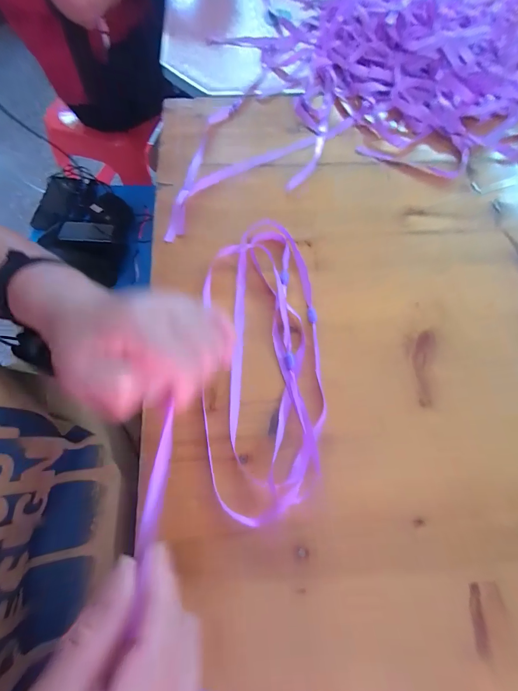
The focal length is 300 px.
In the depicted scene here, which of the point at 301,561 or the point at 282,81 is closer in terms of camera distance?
the point at 301,561

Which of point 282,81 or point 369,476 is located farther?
point 282,81

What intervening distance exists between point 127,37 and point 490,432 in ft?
3.065

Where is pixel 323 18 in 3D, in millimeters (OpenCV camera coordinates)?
(98, -497, 457)

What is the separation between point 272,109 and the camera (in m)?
0.407

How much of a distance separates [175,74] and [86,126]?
0.533 meters

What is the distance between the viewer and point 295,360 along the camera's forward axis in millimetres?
288

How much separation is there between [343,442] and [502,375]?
17.4cm

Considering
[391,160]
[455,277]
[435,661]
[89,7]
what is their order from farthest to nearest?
[89,7], [391,160], [455,277], [435,661]

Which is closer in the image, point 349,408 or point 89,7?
point 349,408

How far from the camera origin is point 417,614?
0.225 meters

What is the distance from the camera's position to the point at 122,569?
0.468 ft

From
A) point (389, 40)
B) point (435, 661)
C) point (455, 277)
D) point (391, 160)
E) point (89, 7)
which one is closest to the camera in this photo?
point (435, 661)

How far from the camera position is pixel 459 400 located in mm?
282

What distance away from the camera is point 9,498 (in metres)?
0.190

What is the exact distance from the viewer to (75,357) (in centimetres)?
15.5

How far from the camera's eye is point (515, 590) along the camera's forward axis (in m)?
0.233

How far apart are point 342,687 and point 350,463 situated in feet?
0.468

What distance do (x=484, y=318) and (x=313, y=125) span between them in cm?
32.5

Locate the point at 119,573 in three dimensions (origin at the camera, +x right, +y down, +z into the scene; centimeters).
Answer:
(-6.6, 10.7, 14.1)

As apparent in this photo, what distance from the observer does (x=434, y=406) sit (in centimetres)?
28.0

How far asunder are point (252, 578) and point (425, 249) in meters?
0.360

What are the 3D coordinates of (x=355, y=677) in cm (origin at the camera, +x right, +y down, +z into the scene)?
(6.7, 22.8, 20.7)
